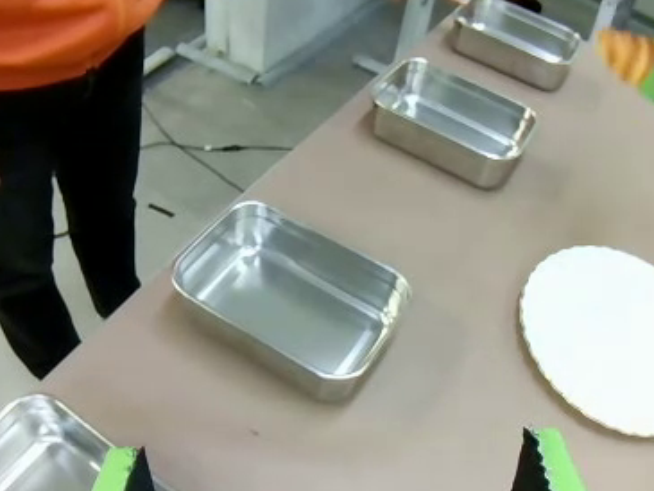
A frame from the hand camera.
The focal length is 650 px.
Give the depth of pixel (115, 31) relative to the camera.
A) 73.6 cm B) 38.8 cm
A) 73.6 cm

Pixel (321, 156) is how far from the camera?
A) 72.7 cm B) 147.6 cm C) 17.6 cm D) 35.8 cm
A) 72.7 cm

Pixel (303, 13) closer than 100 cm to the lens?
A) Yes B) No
B) No

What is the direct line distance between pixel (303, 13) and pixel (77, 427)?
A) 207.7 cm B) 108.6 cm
A) 207.7 cm

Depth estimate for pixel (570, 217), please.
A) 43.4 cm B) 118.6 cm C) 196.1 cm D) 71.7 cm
D) 71.7 cm

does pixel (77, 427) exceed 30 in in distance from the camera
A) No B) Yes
A) No

